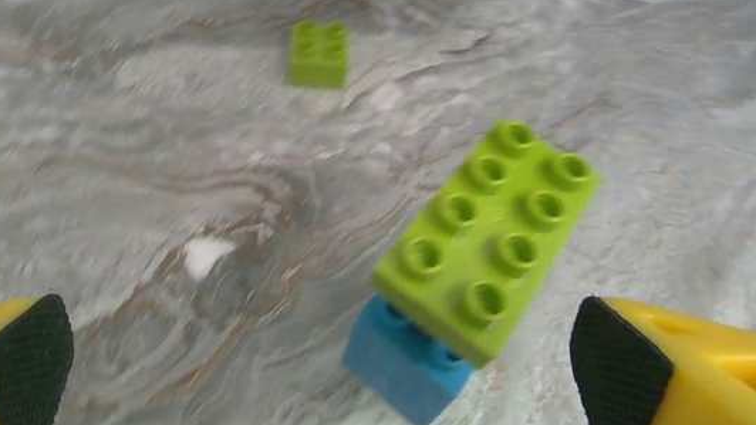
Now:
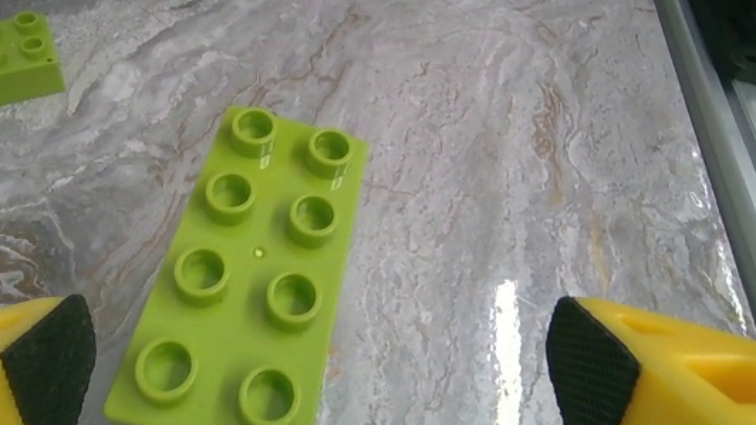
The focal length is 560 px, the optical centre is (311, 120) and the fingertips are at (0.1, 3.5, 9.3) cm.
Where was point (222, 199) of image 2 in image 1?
[481, 174]
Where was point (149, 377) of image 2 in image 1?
[410, 257]
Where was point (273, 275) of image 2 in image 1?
[506, 232]
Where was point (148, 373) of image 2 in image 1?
[410, 255]
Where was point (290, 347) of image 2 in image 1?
[506, 282]
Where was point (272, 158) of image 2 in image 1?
[522, 162]
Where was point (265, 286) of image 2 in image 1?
[498, 238]
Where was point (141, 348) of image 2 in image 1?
[409, 239]
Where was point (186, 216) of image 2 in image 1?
[452, 177]
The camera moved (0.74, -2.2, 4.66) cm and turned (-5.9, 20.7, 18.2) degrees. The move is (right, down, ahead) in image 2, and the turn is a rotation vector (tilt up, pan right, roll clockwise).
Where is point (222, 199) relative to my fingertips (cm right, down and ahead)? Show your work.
In image 1: (481, 174)
Lens distortion: small
Without the rotation = (481, 174) rotated by (5.9, -20.7, -18.2) degrees = (276, 93)
Shift in y = 93 - 199 = -106 px
Pixels from centre = 93 - 120 = -27 px
Depth = (focal length × move down - pixels from centre × move ahead) / shift = (560 × (-2.2) - (-27) × 4.66) / (-106) = (-1232 - (-125.82)) / (-106) = -1106.18 / (-106) = 10.4 cm
Right of the camera = (x - centre x) × depth / focal length = (222 - 311) × 10.4 / 560 = -1.7 cm
Down from the camera = (y - centre y) × depth / focal length = (199 - 120) × 10.4 / 560 = 1.5 cm
Offset = (right, down, depth) - fingertips = (-1.7, 1.5, 10.4) - (0.1, 3.5, 9.3) = (-1.8, -2.0, 1.1) cm
Between the fingers? no
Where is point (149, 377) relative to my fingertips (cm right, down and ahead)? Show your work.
In image 1: (410, 257)
Lens distortion: small
Without the rotation = (410, 257) rotated by (5.9, -20.7, -18.2) degrees = (237, 192)
Shift in y = 192 - 377 = -185 px
Pixels from centre = 192 - 120 = 72 px
Depth = (focal length × move down - pixels from centre × move ahead) / shift = (560 × (-2.2) - 72 × 4.66) / (-185) = (-1232 - 335.52) / (-185) = -1567.52 / (-185) = 8.5 cm
Right of the camera = (x - centre x) × depth / focal length = (149 - 311) × 8.5 / 560 = -2.5 cm
Down from the camera = (y - centre y) × depth / focal length = (377 - 120) × 8.5 / 560 = 3.9 cm
Offset = (right, down, depth) - fingertips = (-2.5, 3.9, 8.5) - (0.1, 3.5, 9.3) = (-2.6, 0.4, -0.8) cm
Between the fingers? maybe
